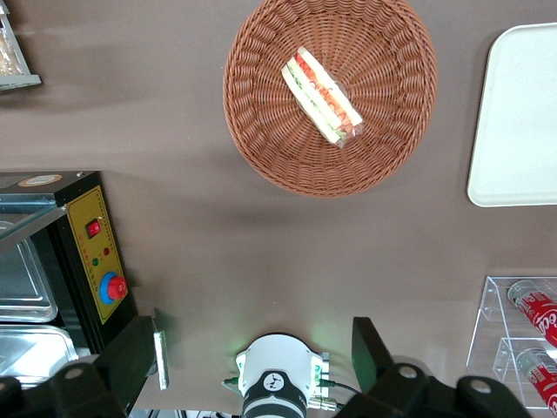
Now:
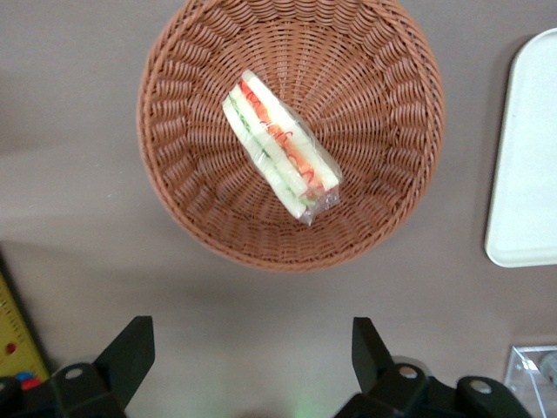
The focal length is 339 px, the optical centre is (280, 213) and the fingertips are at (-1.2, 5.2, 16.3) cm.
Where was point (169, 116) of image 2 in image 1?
[243, 77]
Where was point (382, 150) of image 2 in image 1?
[392, 110]
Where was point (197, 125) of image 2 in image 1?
[260, 86]
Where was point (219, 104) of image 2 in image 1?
[278, 70]
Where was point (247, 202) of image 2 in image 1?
[291, 146]
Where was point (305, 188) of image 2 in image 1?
[340, 124]
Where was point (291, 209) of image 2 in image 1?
[329, 138]
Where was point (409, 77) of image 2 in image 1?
[414, 56]
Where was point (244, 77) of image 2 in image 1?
[299, 51]
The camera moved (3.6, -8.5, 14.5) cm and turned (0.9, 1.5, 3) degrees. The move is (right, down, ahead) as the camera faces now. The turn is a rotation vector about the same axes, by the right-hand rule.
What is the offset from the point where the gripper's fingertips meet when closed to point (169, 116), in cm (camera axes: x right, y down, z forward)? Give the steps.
Match in image 1: (243, 77)
Lens distortion: small
With the camera's turn undone = (243, 77) rotated by (-0.9, -1.5, -3) degrees = (227, 85)
Shift in x = 227 - 169 = 58 px
Pixels from centre = 227 - 280 = -53 px
Depth = (focal length × move right - pixels from centre × move ahead) / shift = (339 × 3.6 - (-53) × 14.5) / 58 = (1220.4 - (-768.5)) / 58 = 1988.9 / 58 = 34.3 cm
Right of the camera ≈ -11.4 cm
Down from the camera ≈ -9.9 cm
From the fingertips = (right, down, depth) - fingertips = (-11.4, -9.9, 34.3) - (-1.2, 5.2, 16.3) = (-10.2, -15.1, 18.0) cm
Between the fingers? no
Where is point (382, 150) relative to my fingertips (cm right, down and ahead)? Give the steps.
Match in image 1: (392, 110)
Lens distortion: small
With the camera's turn undone = (392, 110) rotated by (-0.9, -1.5, -3) degrees = (376, 111)
Shift in y = 111 - 150 = -39 px
Pixels from centre = 111 - 213 = -102 px
Depth = (focal length × move down - pixels from centre × move ahead) / shift = (339 × (-8.5) - (-102) × 14.5) / (-39) = (-2881.5 - (-1479)) / (-39) = -1402.5 / (-39) = 36.0 cm
Right of the camera = (x - centre x) × depth / focal length = (382 - 280) × 36.0 / 339 = 10.8 cm
Down from the camera = (y - centre y) × depth / focal length = (150 - 213) × 36.0 / 339 = -6.7 cm
From the fingertips = (right, down, depth) - fingertips = (10.8, -6.7, 36.0) - (-1.2, 5.2, 16.3) = (12.0, -11.9, 19.7) cm
Between the fingers? no
